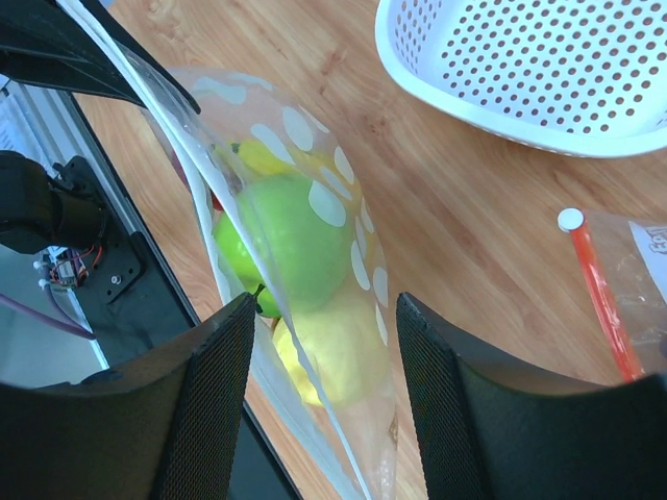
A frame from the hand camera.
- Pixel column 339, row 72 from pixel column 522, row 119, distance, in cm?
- approx. 18.5 cm
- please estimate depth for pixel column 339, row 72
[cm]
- approx. 41.4 cm
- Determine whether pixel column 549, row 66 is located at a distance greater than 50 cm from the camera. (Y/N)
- N
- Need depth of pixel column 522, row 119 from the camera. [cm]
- approx. 34.0 cm
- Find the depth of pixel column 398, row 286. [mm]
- approx. 366 mm
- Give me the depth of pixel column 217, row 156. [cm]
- approx. 14.4 cm
